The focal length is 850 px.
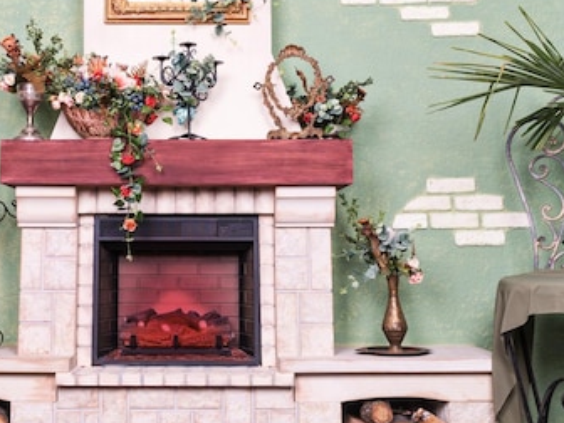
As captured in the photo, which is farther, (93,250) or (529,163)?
(529,163)

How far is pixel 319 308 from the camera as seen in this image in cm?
309

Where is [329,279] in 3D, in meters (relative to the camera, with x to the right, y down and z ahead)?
(0.17, 0.24, 3.12)

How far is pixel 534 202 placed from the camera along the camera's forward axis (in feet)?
11.8

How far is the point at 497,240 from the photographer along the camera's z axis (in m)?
3.58

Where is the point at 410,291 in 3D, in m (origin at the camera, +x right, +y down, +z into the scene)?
(0.52, 0.32, 3.55)

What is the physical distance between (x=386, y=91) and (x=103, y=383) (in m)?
1.67

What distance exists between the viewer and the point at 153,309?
3.30 meters

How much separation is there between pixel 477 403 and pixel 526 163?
1074mm

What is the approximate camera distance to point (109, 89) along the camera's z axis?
3.02m

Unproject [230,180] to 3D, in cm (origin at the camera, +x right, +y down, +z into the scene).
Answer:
(-18, -11, 304)

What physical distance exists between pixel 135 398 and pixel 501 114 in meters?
1.88

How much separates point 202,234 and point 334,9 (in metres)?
1.18

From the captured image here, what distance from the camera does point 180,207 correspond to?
309cm

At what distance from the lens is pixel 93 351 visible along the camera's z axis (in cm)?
302

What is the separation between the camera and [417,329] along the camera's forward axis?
3.54 m

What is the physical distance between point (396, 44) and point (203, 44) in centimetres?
83

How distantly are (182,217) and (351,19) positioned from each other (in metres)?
1.18

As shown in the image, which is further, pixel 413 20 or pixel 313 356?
pixel 413 20

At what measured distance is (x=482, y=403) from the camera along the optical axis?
3070 millimetres

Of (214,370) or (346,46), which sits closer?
(214,370)
